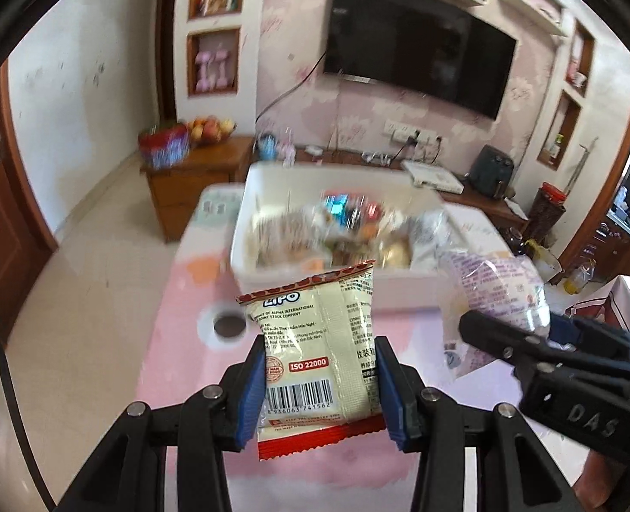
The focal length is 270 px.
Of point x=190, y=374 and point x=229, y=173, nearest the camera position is point x=190, y=374.
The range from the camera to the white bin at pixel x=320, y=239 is 33.8 cm.
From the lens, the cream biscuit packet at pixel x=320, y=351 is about 10.3 cm away.
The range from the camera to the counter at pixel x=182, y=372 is 24.8 cm.
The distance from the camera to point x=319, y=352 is 10.3 cm.
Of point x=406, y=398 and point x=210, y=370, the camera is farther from point x=210, y=370.
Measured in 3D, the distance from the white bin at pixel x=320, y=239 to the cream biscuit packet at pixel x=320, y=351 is 24.3 cm.
